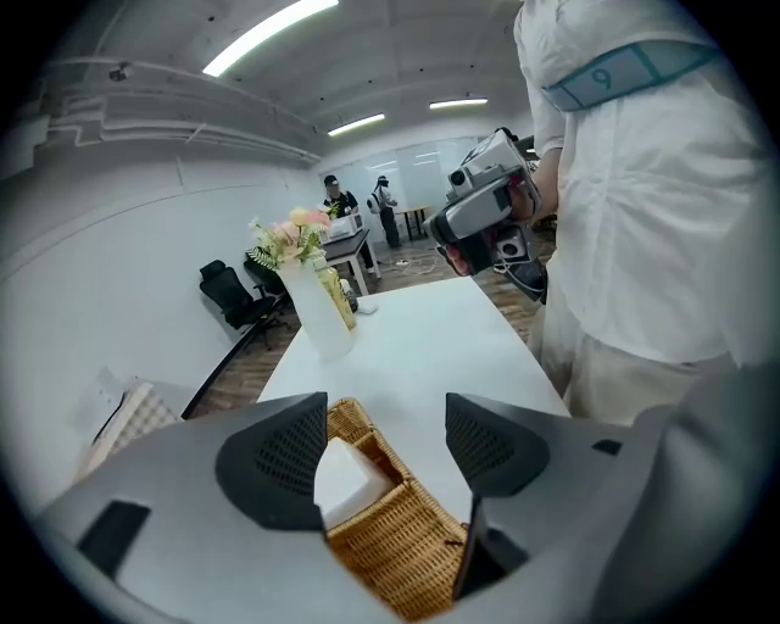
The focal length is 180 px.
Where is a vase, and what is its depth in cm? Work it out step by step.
Position in the image: (323, 326)
Endpoints: (298, 317), (332, 300)
Span in pixels = sqrt((332 - 298)^2 + (317 - 300)^2) = 38 px
True span ≈ 8.1 cm
Depth = focal length * true span / span in pixels = 180 * 8.1 / 38 = 38.4 cm
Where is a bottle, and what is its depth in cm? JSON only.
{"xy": [329, 276], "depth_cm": 43.6}
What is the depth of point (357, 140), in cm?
376.5
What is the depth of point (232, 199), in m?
2.025
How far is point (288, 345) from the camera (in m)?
1.911
